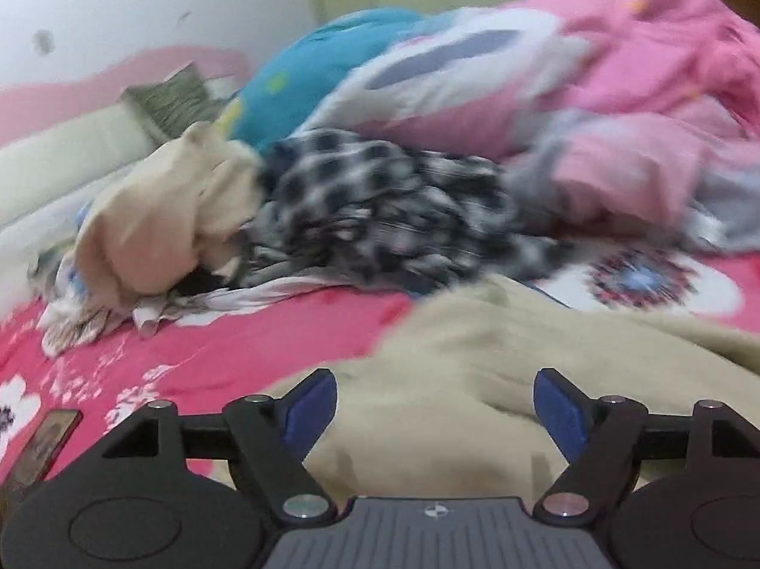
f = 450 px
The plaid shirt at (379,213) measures 7 inches across.
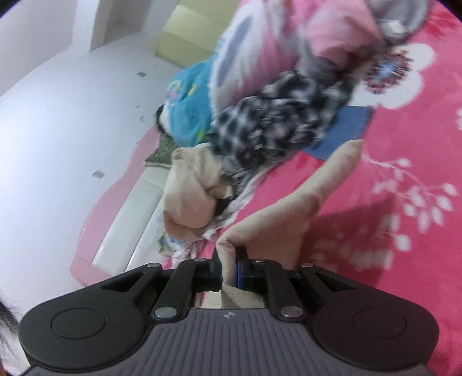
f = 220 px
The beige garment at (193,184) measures 7 inches across.
